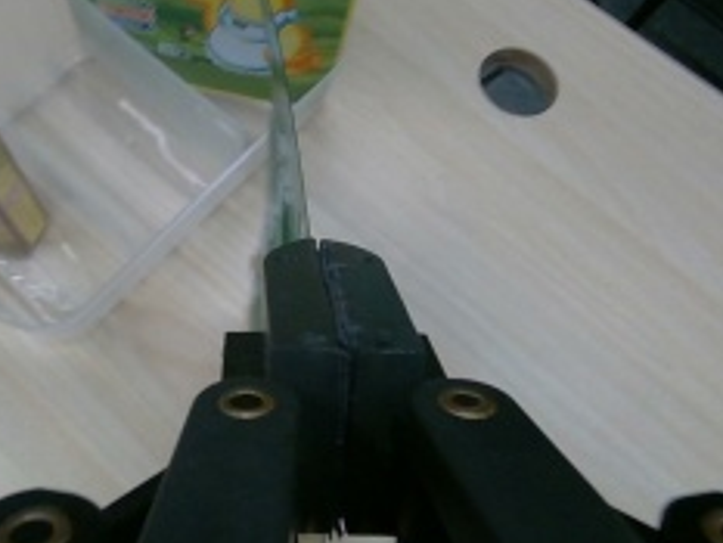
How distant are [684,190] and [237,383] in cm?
40.6

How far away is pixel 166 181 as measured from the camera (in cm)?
36.3

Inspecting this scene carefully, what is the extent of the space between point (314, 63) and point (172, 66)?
7.9cm

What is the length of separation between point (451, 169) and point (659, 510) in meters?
0.20

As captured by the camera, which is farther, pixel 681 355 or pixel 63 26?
pixel 681 355

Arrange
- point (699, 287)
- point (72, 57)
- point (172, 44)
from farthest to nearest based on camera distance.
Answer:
point (699, 287) → point (72, 57) → point (172, 44)

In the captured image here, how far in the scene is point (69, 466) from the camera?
30.8 centimetres

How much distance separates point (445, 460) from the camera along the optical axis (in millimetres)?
68

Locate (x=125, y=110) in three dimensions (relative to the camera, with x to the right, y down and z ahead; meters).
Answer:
(-0.136, -0.093, 0.372)

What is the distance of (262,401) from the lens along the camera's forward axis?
7.6 centimetres

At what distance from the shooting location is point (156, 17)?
325mm

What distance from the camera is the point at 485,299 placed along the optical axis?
378 millimetres

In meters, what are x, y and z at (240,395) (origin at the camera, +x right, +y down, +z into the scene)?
(-0.014, 0.014, 0.077)

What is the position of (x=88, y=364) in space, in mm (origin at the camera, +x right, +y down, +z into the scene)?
(-137, 47, 324)

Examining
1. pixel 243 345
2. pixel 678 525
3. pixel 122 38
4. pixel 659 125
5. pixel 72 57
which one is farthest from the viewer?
pixel 659 125

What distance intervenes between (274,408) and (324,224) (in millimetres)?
303

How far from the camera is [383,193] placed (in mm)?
387

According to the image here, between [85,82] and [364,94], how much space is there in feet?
0.54

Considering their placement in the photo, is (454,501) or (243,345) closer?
(454,501)

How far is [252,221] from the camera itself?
36.6 cm

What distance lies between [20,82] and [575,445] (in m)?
0.35

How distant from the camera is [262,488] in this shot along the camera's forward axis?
6.2 cm

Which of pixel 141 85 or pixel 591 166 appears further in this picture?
pixel 591 166
